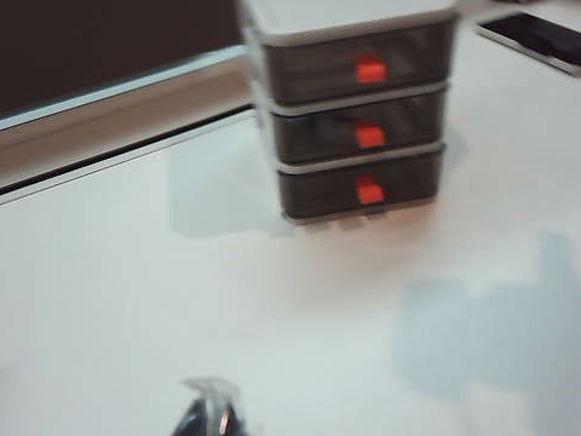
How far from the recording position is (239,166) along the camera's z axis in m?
0.52

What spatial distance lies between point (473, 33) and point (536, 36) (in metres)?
0.08

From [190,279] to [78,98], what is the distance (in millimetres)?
347

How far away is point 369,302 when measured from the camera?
1.239ft

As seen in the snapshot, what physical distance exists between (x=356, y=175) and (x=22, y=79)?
404 millimetres

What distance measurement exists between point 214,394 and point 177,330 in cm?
5.8

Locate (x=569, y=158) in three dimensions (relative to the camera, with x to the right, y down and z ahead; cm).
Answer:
(24.4, -5.3, 49.4)

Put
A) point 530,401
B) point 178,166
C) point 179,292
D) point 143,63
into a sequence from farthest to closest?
point 143,63 → point 178,166 → point 179,292 → point 530,401

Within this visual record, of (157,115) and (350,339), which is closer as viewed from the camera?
(350,339)

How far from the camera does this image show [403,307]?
1.224ft

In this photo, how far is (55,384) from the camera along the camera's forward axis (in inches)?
13.26

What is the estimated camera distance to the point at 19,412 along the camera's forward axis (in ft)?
1.06

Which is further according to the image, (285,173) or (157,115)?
(157,115)

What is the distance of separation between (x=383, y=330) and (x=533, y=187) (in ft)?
0.66

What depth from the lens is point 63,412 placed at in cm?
32.2

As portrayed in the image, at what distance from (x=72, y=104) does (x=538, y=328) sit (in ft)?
1.73

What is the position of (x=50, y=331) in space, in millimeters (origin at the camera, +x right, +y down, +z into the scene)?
(-163, 77, 370)

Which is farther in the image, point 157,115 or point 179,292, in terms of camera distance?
point 157,115

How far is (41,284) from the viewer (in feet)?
1.33

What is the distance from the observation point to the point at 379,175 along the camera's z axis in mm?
423

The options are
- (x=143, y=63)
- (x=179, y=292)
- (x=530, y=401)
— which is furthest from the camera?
(x=143, y=63)

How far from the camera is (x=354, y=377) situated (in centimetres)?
33.2

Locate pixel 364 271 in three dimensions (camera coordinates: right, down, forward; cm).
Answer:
(5.4, 3.9, 40.0)
